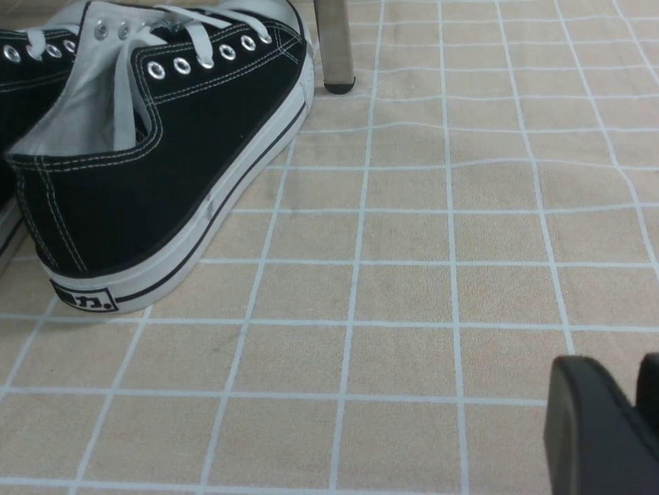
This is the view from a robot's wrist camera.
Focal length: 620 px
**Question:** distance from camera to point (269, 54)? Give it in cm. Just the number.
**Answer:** 38.1

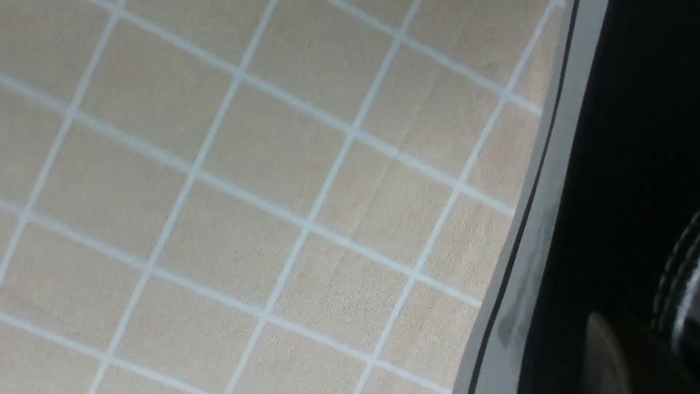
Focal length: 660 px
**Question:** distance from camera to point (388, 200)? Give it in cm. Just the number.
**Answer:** 25.8

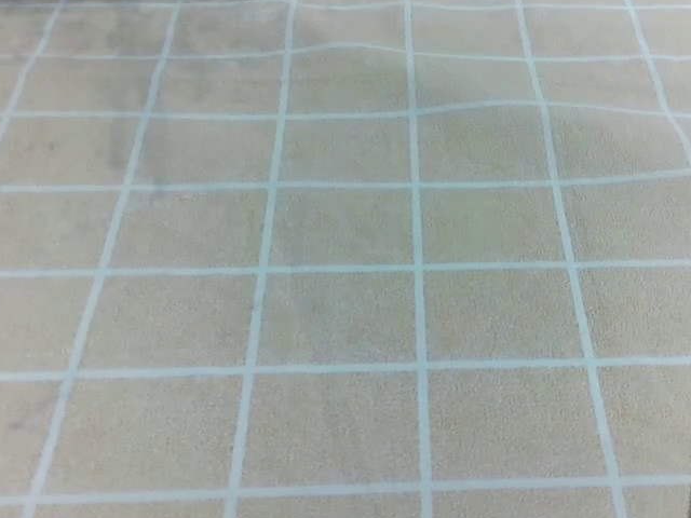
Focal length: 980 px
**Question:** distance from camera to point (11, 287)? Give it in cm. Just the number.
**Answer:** 29.9

